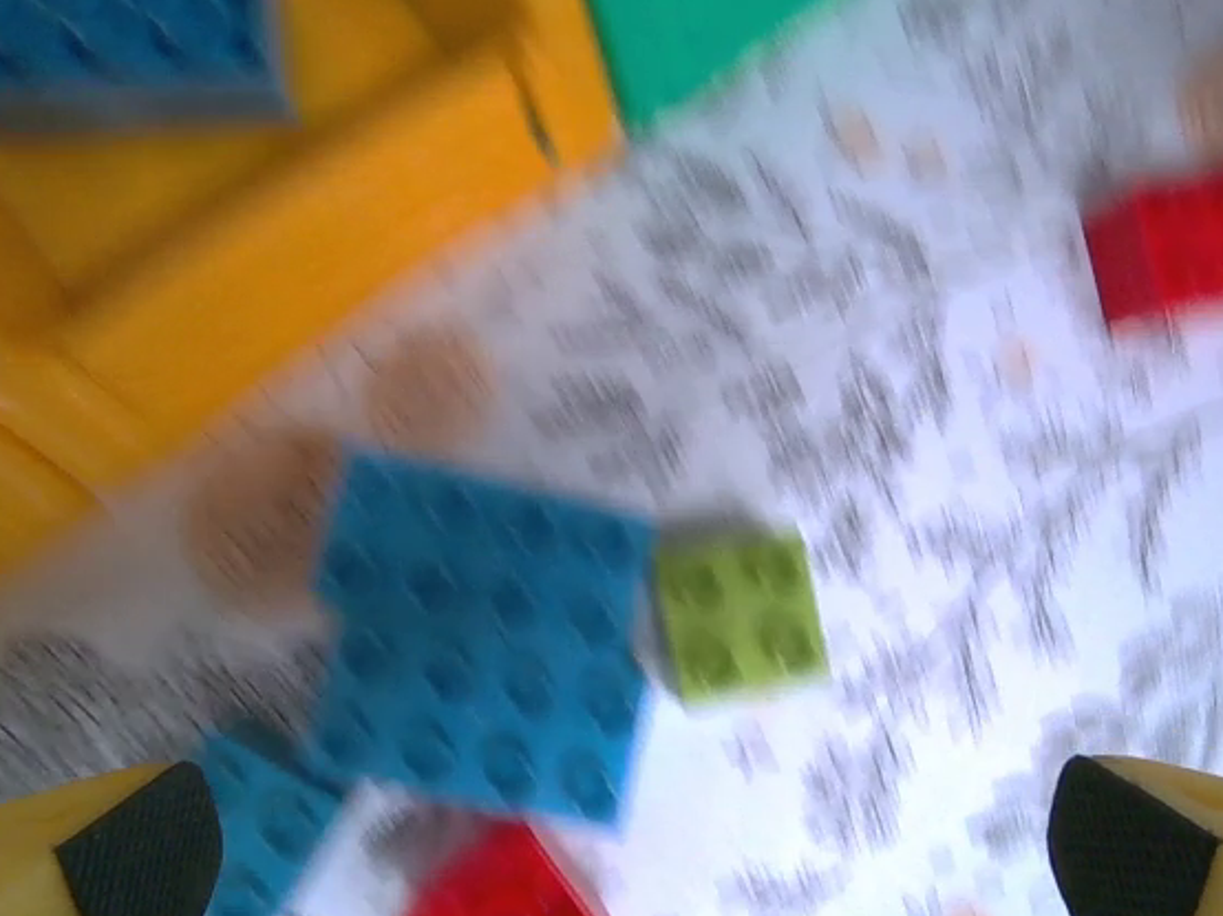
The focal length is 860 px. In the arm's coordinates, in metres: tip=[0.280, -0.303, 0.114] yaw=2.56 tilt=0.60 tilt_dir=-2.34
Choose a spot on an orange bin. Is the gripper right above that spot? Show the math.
Orange bin: pixel (299, 199)
Spot straight below the gripper: (579, 717)
Offset right in the picture ≈ -0.050 m
Offset up in the picture ≈ 0.093 m
Picture right, in the arm's axes = (cos(yaw), sin(yaw)) = (cos(2.56), sin(2.56)) = (-0.836, 0.549)
Picture up, in the arm's axes = (-sin(yaw), cos(yaw)) = (-0.549, -0.836)
Move = offset right × picture right + offset up × picture up = -0.050 × (-0.836, 0.549) + 0.093 × (-0.549, -0.836) = (-0.009, -0.105) m
Target = tip + move = (0.280, -0.303) + (-0.009, -0.105) = (0.271, -0.408) m
Distance to move = √((-0.009)² + (-0.105)²) = 0.105 m
Lined up (within 0.02 m)? 0.105 ≥ 0.02, so no
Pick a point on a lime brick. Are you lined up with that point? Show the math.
Lime brick: pixel (736, 612)
Spot straight below the gripper: (579, 717)
Offset right in the picture ≈ 0.032 m
Offset up in the picture ≈ 0.020 m
Picture right, in the arm's axes = (cos(yaw), sin(yaw)) = (cos(2.56), sin(2.56)) = (-0.836, 0.549)
Picture up, in the arm's axes = (-sin(yaw), cos(yaw)) = (-0.549, -0.836)
Move = offset right × picture right + offset up × picture up = 0.032 × (-0.836, 0.549) + 0.020 × (-0.549, -0.836) = (-0.038, 0.001) m
Target = tip + move = (0.280, -0.303) + (-0.038, 0.001) = (0.242, -0.302) m
Distance to move = √((-0.038)² + 0.001²) = 0.038 m
Lined up (within 0.02 m)? 0.038 ≥ 0.02, so no
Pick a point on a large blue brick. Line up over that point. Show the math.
Large blue brick: pixel (486, 630)
Spot straight below the gripper: (579, 717)
Offset right in the picture ≈ -0.017 m
Offset up in the picture ≈ 0.017 m
Picture right, in the arm's axes = (cos(yaw), sin(yaw)) = (cos(2.56), sin(2.56)) = (-0.836, 0.549)
Picture up, in the arm's axes = (-sin(yaw), cos(yaw)) = (-0.549, -0.836)
Move = offset right × picture right + offset up × picture up = -0.017 × (-0.836, 0.549) + 0.017 × (-0.549, -0.836) = (0.005, -0.024) m
Target = tip + move = (0.280, -0.303) + (0.005, -0.024) = (0.285, -0.327) m
Distance to move = √(0.005² + (-0.024)²) = 0.025 m
Lined up already (within 0.02 m)? 0.025 ≥ 0.02, so no
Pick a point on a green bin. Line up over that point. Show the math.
Green bin: pixel (718, 12)
Spot straight below the gripper: (579, 717)
Offset right in the picture ≈ 0.027 m
Offset up in the picture ≈ 0.136 m
Picture right, in the arm's axes = (cos(yaw), sin(yaw)) = (cos(2.56), sin(2.56)) = (-0.836, 0.549)
Picture up, in the arm's axes = (-sin(yaw), cos(yaw)) = (-0.549, -0.836)
Move = offset right × picture right + offset up × picture up = 0.027 × (-0.836, 0.549) + 0.136 × (-0.549, -0.836) = (-0.097, -0.099) m
Target = tip + move = (0.280, -0.303) + (-0.097, -0.099) = (0.183, -0.402) m
Distance to move = √((-0.097)² + (-0.099)²) = 0.139 m
Lined up already (within 0.02 m)? 0.139 ≥ 0.02, so no
